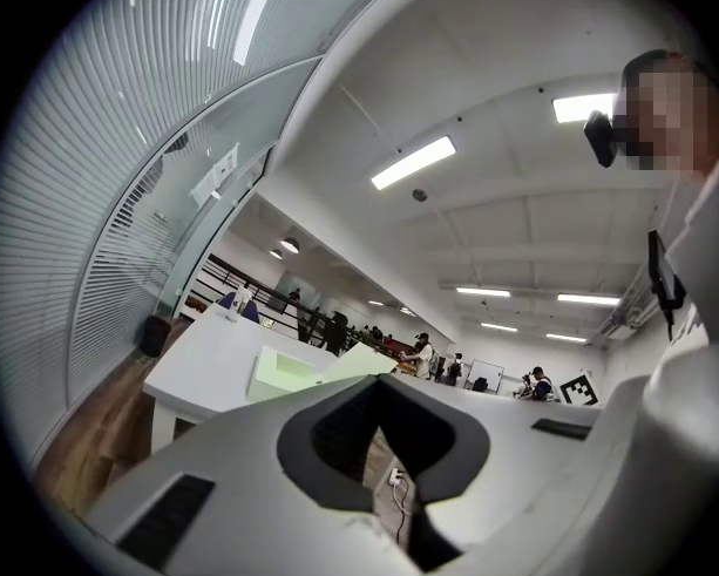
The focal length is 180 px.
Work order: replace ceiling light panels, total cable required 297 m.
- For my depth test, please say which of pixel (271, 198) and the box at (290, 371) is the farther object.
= pixel (271, 198)
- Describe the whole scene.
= A fisheye view looks out over a gripper with dark jaws into a bright indoor workspace with a white table holding a pale green open box. A glass partition with blinds curves along the left, and several people are in the background under long ceiling lights. A person with a blurred face is close by at the upper right, and a black-and-white square marker is visible on the right.
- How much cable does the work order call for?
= The work order calls for 297 m of cable.
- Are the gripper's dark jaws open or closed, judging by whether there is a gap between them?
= Partly open, tips nearly touching
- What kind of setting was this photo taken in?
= It was taken in a large indoor workspace with white walls and ceiling lights.
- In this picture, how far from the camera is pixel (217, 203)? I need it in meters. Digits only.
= 1.37
